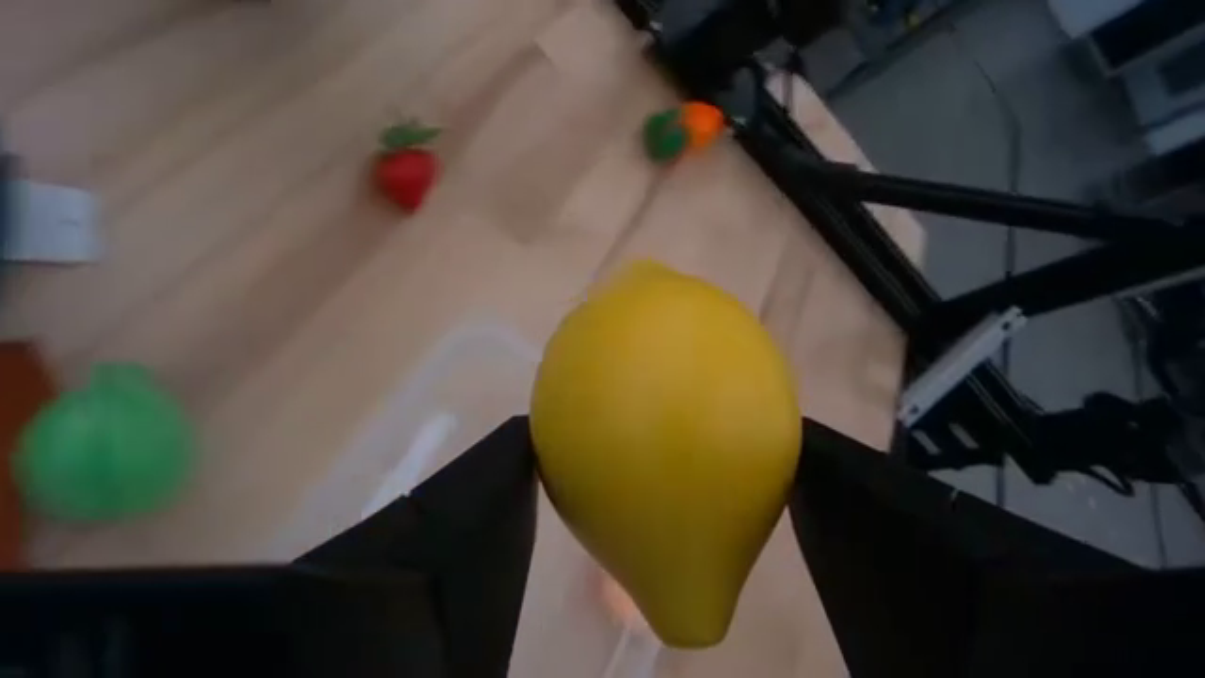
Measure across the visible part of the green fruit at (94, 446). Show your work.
Real size ≈ 5.2 cm
Endpoints: (56, 397), (147, 512)
Size in the image = √((147 − 56)² + (512 − 397)²) = 147 px
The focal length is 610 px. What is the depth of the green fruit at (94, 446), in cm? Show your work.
Distance from the camera = focal length × real size ÷ size in the image = 610 × 5.2 ÷ 147 = 21.6 cm
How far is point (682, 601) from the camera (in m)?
0.089
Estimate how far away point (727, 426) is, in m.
0.085
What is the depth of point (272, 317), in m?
0.297
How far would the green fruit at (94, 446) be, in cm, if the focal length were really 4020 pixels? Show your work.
Distance from the camera = focal length × real size ÷ size in the image = 4020 × 5.2 ÷ 147 = 142.2 cm
